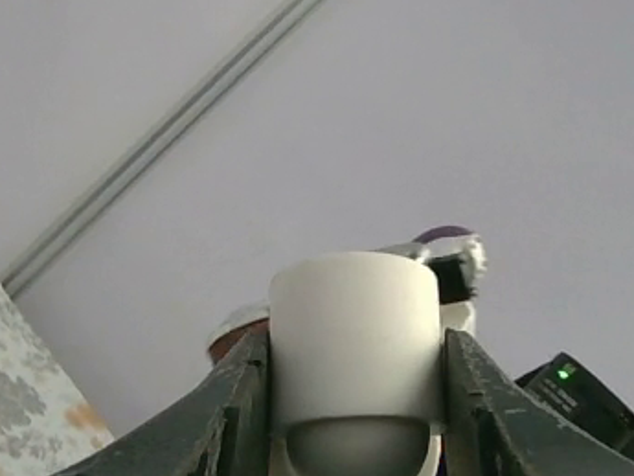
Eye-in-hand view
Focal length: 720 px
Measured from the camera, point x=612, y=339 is 32 inches away.
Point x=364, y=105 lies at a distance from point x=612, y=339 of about 17 inches.
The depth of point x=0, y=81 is 30 inches.
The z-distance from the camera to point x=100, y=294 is 39 inches.
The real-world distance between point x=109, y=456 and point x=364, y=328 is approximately 2 inches.
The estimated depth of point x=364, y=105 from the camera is 38 inches.
